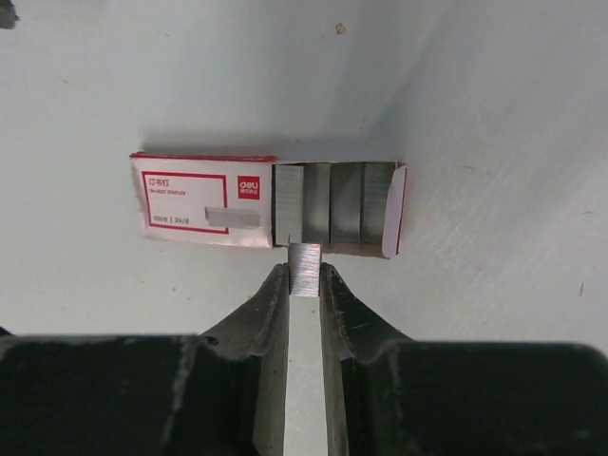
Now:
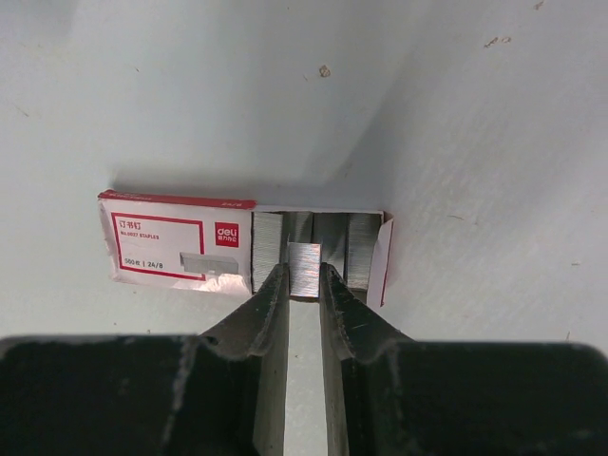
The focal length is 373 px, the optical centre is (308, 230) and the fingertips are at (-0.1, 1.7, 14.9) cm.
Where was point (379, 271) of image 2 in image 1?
[393, 222]
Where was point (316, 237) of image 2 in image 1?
[334, 188]
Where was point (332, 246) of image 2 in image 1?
[349, 196]
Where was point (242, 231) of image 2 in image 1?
[263, 183]
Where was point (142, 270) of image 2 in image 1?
[169, 226]
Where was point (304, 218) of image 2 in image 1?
[322, 170]
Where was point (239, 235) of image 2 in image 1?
[260, 187]
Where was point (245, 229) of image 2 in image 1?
[266, 181]
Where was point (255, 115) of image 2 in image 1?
[275, 73]
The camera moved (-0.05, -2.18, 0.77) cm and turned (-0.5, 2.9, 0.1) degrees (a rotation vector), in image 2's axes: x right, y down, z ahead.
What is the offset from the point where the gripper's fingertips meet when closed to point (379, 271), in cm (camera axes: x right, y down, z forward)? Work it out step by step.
In image 1: (393, 222)
Lens distortion: small
With the camera's turn undone = (393, 222) rotated by (0.5, -2.9, -0.1) degrees = (373, 219)
Parallax in y = 219 − 271 = -52 px
Pixels from centre = 219 − 230 = -11 px
Depth = (focal length × move down − pixels from centre × move ahead) ÷ parallax = (373 × (-2.18) − (-11) × 0.77) ÷ (-52) = (-813.14 − (-8.47)) ÷ (-52) = -804.67 ÷ (-52) = 15.5 cm
Right of the camera = (x − centre x) × depth ÷ focal length = (379 − 308) × 15.5 ÷ 373 = 3.0 cm
Down from the camera = (y − centre y) × depth ÷ focal length = (271 − 230) × 15.5 ÷ 373 = 1.7 cm
From the fingertips = (right, down, depth) − fingertips = (3.0, 1.7, 15.5) − (-0.1, 1.7, 14.9) = (3.1, 0.0, 0.6) cm
Between the fingers? maybe
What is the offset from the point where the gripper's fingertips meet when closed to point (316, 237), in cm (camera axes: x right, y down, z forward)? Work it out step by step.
In image 1: (334, 188)
Lens distortion: small
With the camera's turn undone = (334, 188) rotated by (0.5, -2.9, -0.1) degrees = (315, 185)
Parallax in y = 185 − 237 = -52 px
Pixels from centre = 185 − 230 = -45 px
Depth = (focal length × move down − pixels from centre × move ahead) ÷ parallax = (373 × (-2.18) − (-45) × 0.77) ÷ (-52) = (-813.14 − (-34.65)) ÷ (-52) = -778.49 ÷ (-52) = 15.0 cm
Right of the camera = (x − centre x) × depth ÷ focal length = (316 − 308) × 15.0 ÷ 373 = 0.3 cm
Down from the camera = (y − centre y) × depth ÷ focal length = (237 − 230) × 15.0 ÷ 373 = 0.3 cm
From the fingertips = (right, down, depth) − fingertips = (0.3, 0.3, 15.0) − (-0.1, 1.7, 14.9) = (0.4, -1.4, 0.1) cm
Between the fingers? maybe
